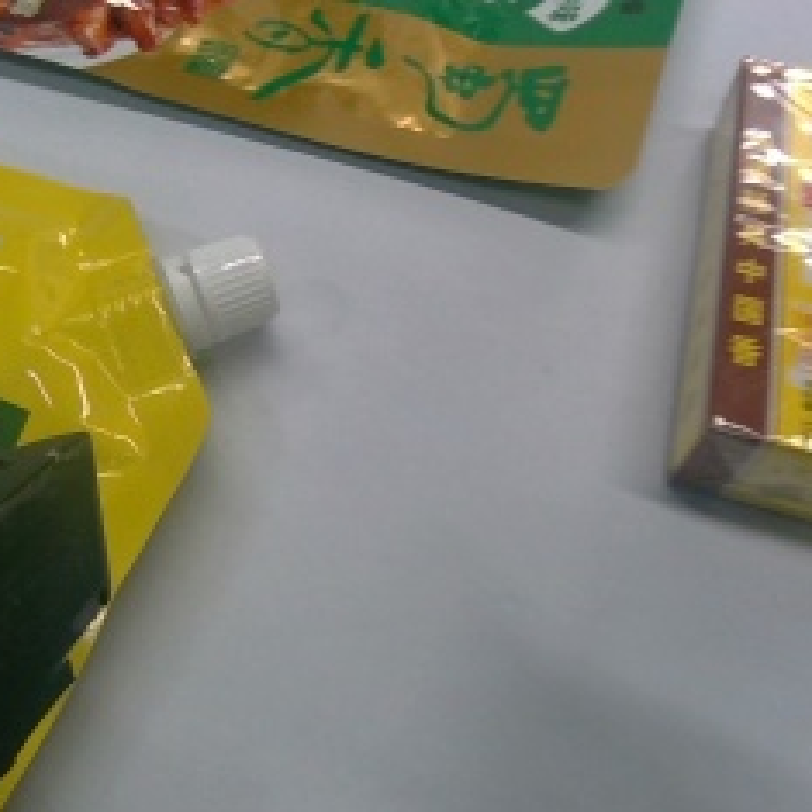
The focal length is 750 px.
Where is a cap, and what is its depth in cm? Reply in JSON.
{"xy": [219, 278], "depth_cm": 16.4}
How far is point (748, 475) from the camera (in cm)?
14.6
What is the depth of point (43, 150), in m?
0.211
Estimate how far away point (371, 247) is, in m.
0.192
